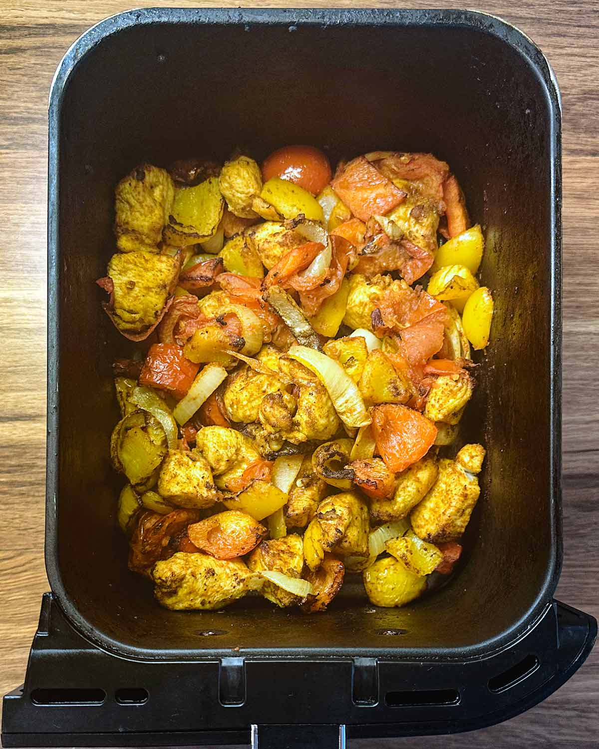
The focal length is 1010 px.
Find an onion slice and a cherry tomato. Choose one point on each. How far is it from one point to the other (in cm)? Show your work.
Onion slice: at (335, 385), depth: about 44.8 cm
Cherry tomato: at (299, 167), depth: about 47.9 cm
Offset in the image plane: about 10.4 cm
Depth offset = 47.9 - 44.8 = 3.1 cm
Total distance = sqrt(offset in the image plane^2 + depth offset^2) = sqrt(10.4^2 + 3.1^2) = 10.9 cm
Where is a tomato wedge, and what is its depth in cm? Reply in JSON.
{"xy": [401, 435], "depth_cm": 45.1}
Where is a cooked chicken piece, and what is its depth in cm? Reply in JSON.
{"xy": [200, 581], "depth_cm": 43.4}
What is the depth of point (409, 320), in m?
0.47
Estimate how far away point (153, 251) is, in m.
0.47
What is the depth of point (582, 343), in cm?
48.3
